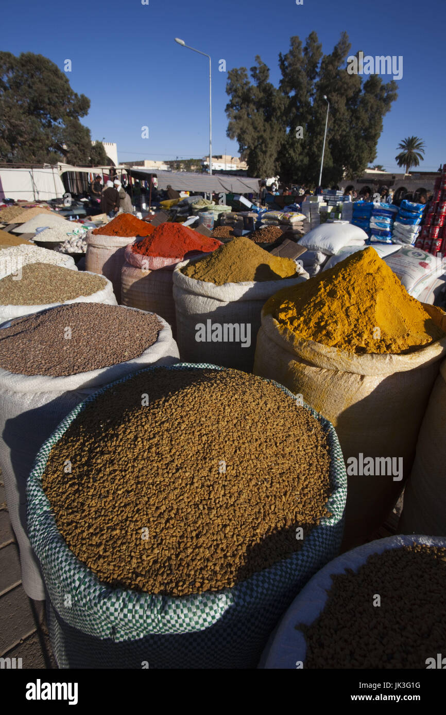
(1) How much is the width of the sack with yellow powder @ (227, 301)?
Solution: 47.5 cm
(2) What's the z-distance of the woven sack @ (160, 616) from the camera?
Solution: 71.1 cm
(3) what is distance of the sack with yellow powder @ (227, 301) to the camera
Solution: 150.9 cm
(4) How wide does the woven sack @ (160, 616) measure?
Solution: 50.1 cm
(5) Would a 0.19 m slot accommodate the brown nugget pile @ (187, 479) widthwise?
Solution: no
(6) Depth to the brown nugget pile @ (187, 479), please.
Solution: 82.3 cm
